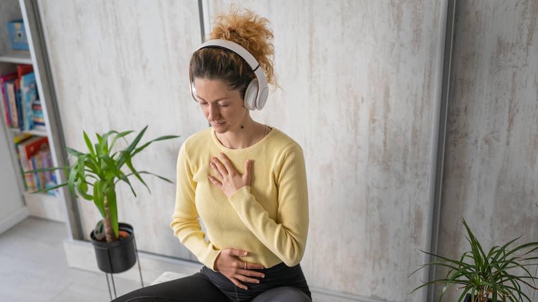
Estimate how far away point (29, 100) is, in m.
2.986
